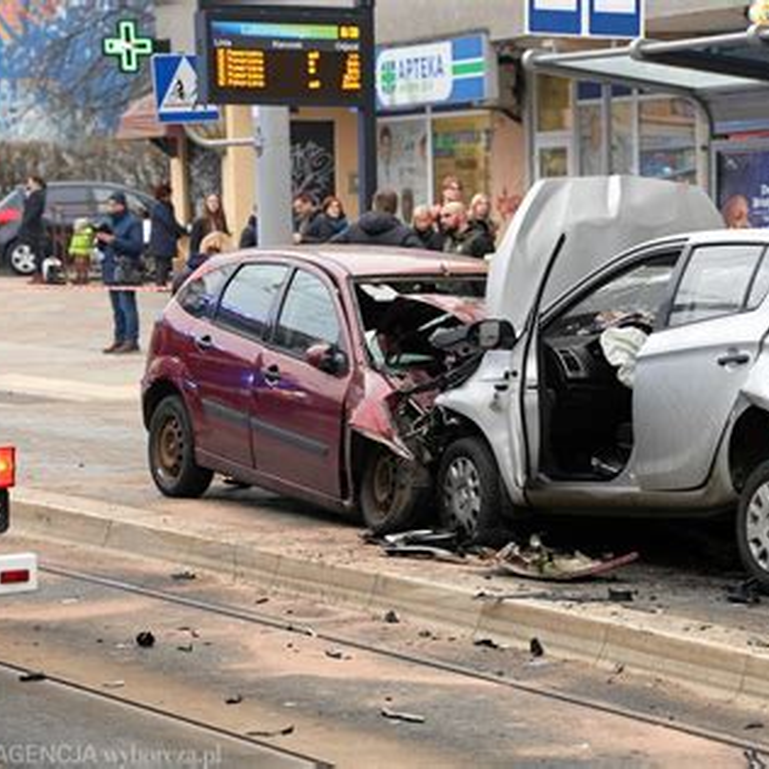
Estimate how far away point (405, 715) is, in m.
7.402
